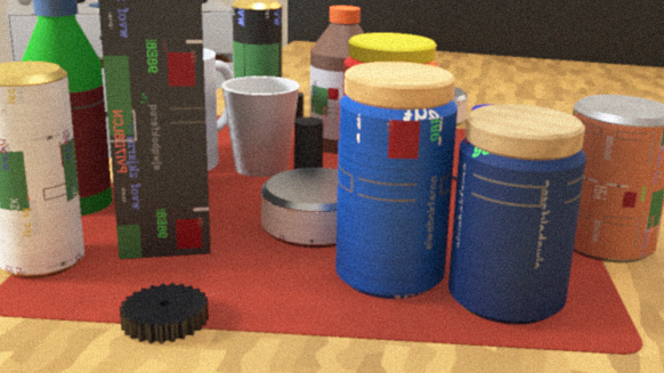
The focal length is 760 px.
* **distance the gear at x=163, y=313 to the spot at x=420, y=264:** 15.8 centimetres
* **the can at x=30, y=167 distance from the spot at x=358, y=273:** 21.3 centimetres
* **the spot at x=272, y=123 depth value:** 67.1 centimetres
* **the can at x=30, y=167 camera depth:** 48.1 centimetres
